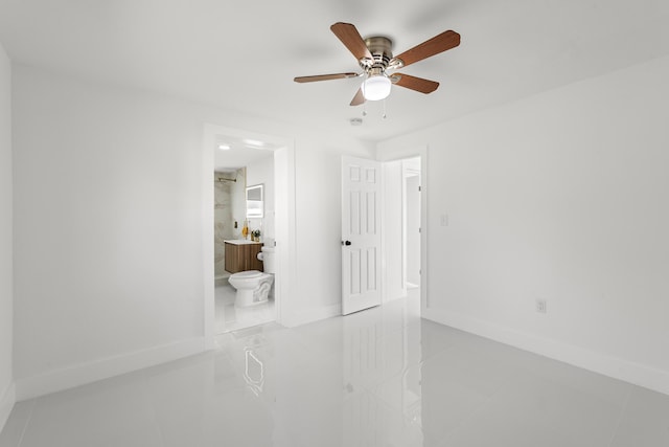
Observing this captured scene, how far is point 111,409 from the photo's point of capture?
199cm

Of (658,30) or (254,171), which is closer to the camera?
(658,30)

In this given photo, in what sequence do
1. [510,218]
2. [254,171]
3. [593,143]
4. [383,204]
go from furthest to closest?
[254,171]
[383,204]
[510,218]
[593,143]

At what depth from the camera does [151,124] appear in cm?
261

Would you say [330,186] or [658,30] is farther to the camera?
[330,186]

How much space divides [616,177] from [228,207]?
243 inches

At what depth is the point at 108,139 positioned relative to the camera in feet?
7.99

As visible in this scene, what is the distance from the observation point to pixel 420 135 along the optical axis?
3.76 metres

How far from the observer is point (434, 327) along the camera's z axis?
11.2ft

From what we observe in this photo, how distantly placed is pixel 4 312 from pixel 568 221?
4.23 metres

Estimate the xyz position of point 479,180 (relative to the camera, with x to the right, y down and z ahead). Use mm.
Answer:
(1540, -456, 3197)

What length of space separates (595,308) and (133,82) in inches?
163

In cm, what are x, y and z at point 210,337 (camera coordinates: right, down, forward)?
(-119, 109, 288)

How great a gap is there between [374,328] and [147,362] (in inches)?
87.0

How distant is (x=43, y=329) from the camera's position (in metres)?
2.19

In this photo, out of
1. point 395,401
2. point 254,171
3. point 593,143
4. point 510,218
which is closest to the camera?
point 395,401

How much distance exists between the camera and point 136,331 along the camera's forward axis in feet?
8.30

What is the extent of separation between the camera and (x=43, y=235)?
220 cm

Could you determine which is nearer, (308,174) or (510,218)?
(510,218)

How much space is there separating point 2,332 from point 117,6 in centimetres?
209

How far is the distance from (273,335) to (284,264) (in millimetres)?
785

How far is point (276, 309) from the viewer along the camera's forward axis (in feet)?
11.9

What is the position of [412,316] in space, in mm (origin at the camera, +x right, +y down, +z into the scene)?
(978, 1168, 3773)
